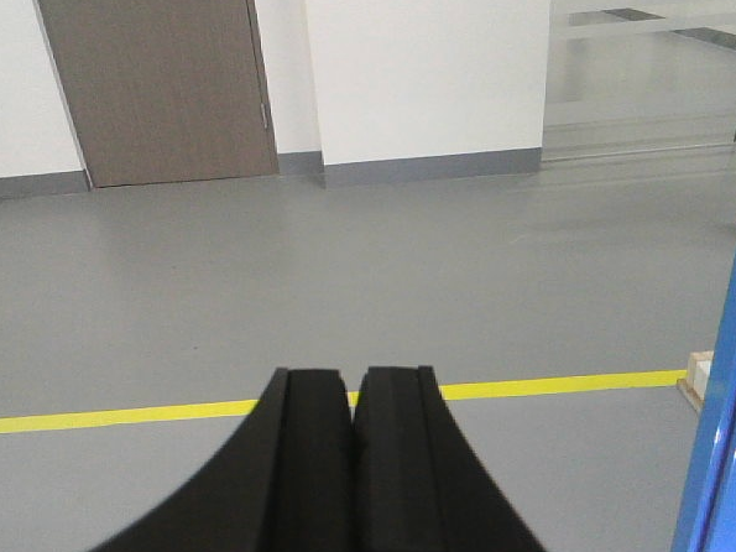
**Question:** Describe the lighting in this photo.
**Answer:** Bright, even indoor lighting.

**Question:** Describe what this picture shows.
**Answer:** A dark two-fingered gripper points out over a mostly empty grey floor with a yellow stripe, with white walls and a brown door in the background.

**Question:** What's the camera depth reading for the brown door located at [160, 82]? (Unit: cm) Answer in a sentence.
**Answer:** I'd say 265 cm.

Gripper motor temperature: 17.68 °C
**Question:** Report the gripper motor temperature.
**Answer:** 17.68 °C

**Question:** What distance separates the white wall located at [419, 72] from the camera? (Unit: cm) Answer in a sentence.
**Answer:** The white wall located at [419, 72] sits about 246 cm away.

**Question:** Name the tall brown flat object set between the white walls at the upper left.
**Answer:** It is a door.

